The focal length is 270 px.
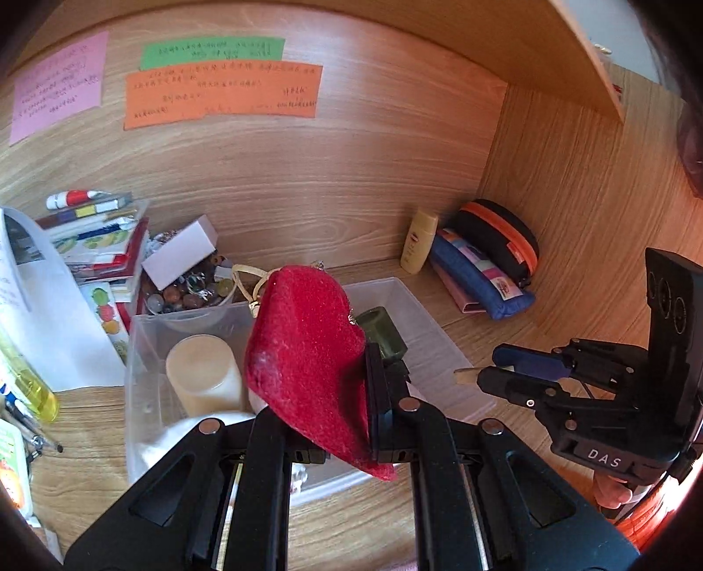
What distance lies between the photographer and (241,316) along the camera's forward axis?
215 millimetres

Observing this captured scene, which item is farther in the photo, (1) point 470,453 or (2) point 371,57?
(2) point 371,57

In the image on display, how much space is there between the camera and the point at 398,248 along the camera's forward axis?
443 millimetres

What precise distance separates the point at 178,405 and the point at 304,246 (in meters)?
0.250

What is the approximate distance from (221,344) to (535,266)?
0.413 metres

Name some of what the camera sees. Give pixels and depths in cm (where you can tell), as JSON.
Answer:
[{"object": "cream candle", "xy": [202, 374], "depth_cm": 15.5}, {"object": "red velvet pouch", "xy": [307, 356]}]

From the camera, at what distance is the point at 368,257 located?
425mm

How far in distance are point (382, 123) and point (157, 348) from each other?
349 millimetres

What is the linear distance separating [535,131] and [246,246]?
1.504 feet

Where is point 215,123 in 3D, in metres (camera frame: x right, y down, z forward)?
(-0.137, -0.162, 0.212)

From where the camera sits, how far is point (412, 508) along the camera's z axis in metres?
0.159

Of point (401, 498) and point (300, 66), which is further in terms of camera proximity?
point (300, 66)

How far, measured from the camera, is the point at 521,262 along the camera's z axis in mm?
331

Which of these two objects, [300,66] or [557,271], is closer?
[300,66]

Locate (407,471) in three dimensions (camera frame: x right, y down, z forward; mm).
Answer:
(47, 159, 187)

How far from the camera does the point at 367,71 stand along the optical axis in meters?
0.240

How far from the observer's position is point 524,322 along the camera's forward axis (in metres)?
0.373

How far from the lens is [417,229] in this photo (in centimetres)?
38.2
